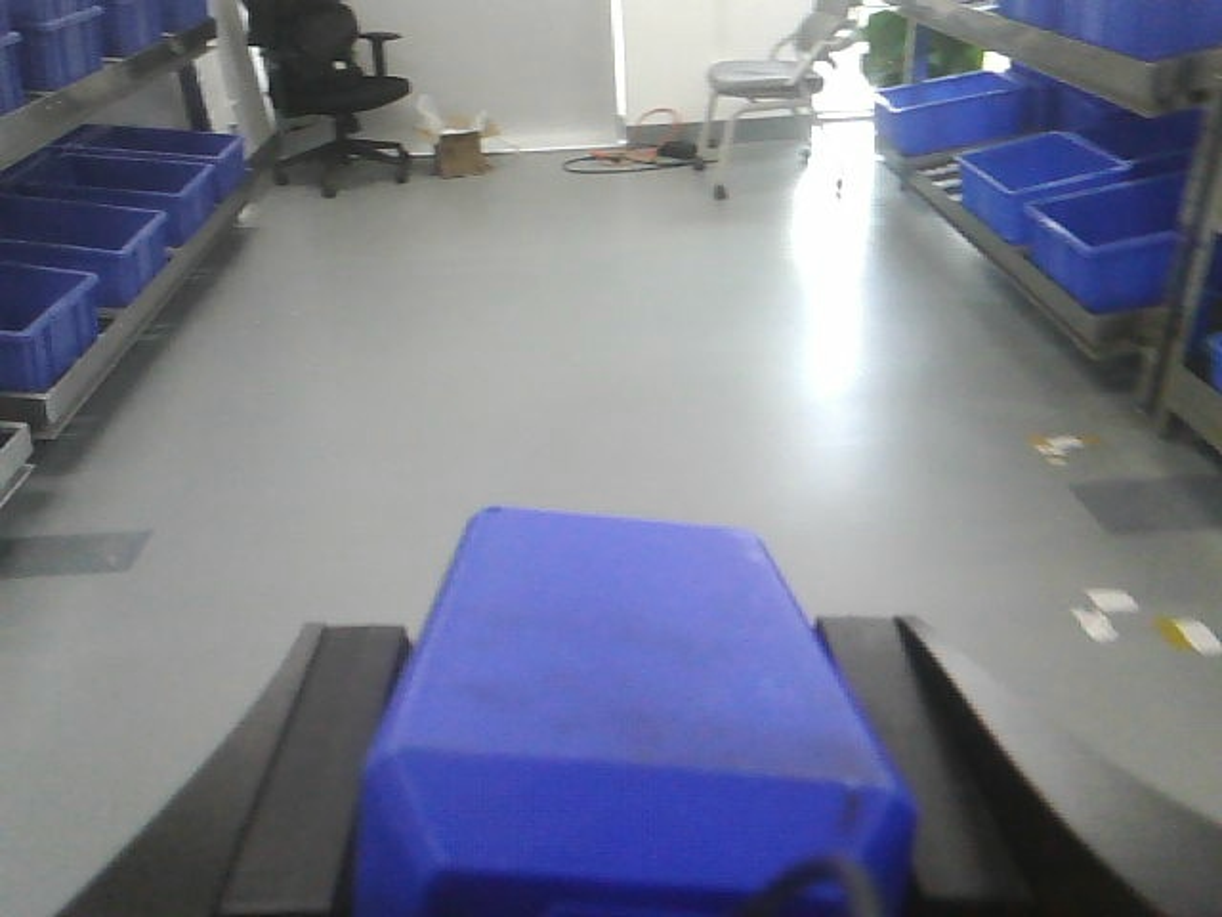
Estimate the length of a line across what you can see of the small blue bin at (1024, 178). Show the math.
True size ≈ 37.2 cm
Endpoints: (972, 213), (1081, 140)
Size in pixels = sqrt((1081 - 972)^2 + (213 - 140)^2) = 131 px
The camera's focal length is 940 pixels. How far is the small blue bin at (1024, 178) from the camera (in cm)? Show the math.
Distance from the camera = focal length * true size / size in pixels = 940 * 37.2 / 131 = 266.9 cm
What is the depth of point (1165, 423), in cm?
207.3
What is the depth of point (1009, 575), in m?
1.725
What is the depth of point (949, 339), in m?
2.585
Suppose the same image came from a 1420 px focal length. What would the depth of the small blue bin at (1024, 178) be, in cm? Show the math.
Distance from the camera = focal length * true size / size in pixels = 1420 * 37.2 / 131 = 403.2 cm
